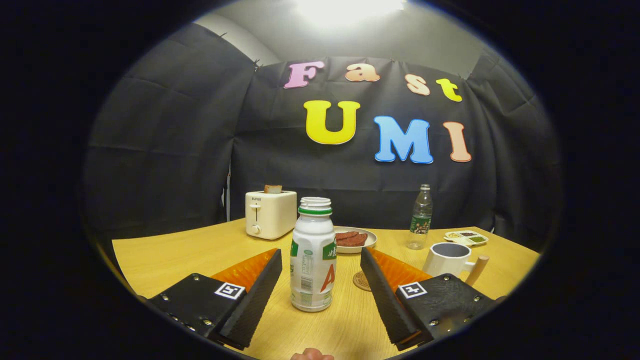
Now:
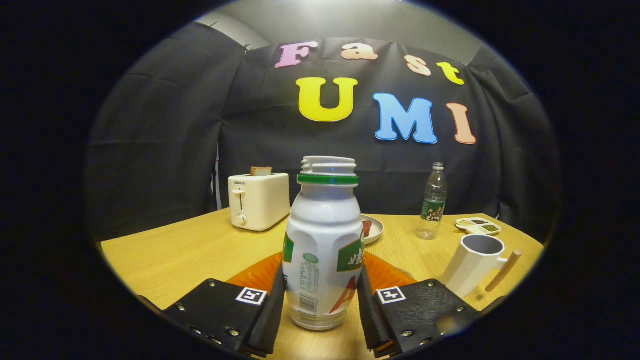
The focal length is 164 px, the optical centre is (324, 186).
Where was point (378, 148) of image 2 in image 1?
[377, 169]
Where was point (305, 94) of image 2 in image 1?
[312, 117]
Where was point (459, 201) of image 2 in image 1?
[453, 216]
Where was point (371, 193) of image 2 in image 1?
[369, 210]
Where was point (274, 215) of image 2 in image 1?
[284, 227]
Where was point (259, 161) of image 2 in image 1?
[269, 178]
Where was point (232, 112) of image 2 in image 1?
[244, 130]
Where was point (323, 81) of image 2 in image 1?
[328, 104]
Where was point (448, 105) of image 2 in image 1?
[444, 124]
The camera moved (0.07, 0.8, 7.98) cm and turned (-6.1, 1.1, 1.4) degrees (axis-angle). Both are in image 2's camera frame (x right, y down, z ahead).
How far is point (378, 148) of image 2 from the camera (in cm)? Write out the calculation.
Match in image 1: (377, 169)
Lens distortion: too large to triangulate
Estimated depth ≈ 71.8 cm
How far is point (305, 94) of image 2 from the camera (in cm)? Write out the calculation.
Match in image 1: (312, 117)
Lens distortion: too large to triangulate
Estimated depth ≈ 71.3 cm
